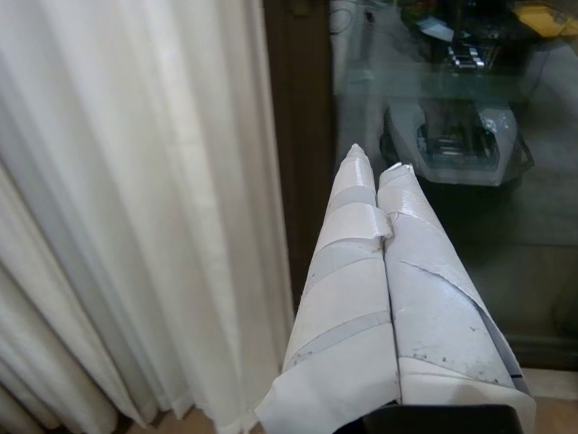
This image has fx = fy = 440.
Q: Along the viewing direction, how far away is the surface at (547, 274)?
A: 102.3 centimetres
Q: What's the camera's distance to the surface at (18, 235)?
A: 74.8 centimetres
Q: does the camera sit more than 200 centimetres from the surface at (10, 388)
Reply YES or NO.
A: NO
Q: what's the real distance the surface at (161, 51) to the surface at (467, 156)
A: 58.9 centimetres
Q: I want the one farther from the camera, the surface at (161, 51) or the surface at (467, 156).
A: the surface at (467, 156)
